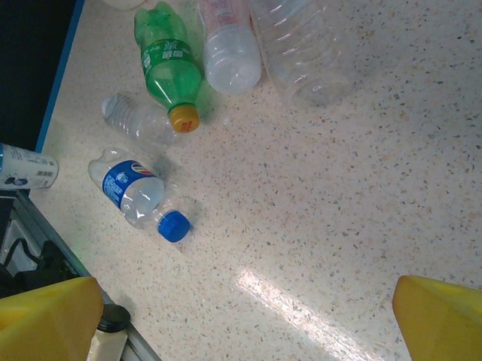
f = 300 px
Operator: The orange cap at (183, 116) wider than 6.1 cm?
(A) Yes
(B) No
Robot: B
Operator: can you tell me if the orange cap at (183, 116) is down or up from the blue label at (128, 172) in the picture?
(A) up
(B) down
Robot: A
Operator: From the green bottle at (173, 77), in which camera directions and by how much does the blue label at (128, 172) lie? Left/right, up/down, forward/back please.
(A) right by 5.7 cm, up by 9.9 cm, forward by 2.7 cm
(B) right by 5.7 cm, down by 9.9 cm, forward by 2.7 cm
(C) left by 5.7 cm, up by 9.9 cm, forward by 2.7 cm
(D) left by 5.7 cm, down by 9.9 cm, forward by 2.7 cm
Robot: D
